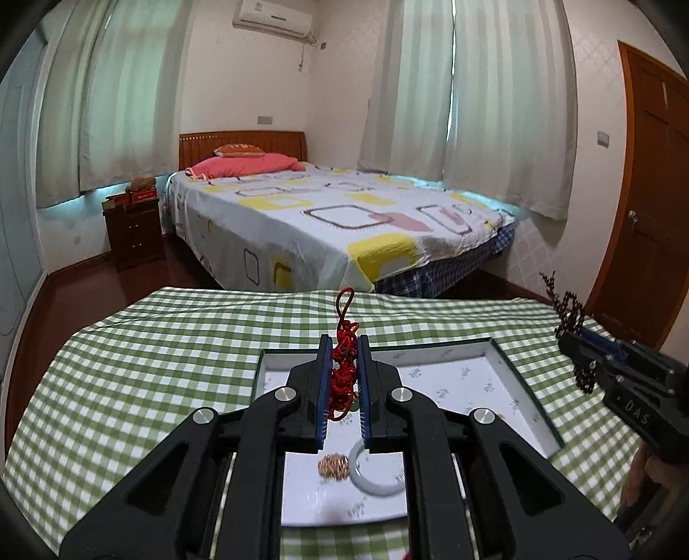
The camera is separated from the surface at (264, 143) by 2.310 m.
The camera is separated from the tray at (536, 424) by 0.226 m.
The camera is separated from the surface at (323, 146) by 2.486 m.
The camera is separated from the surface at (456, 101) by 1.407 m.
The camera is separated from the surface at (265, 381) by 0.303 m.
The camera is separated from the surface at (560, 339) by 0.145 m.
